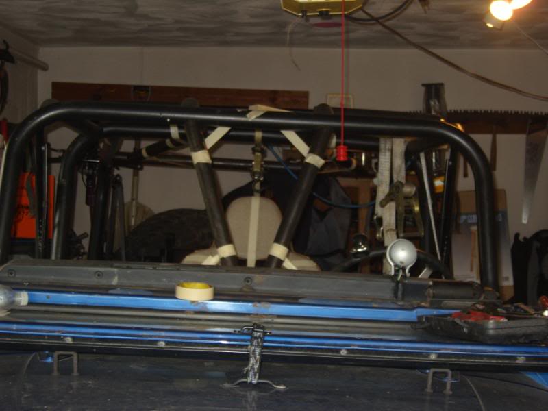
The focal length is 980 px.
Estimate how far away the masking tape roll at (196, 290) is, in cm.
212.0
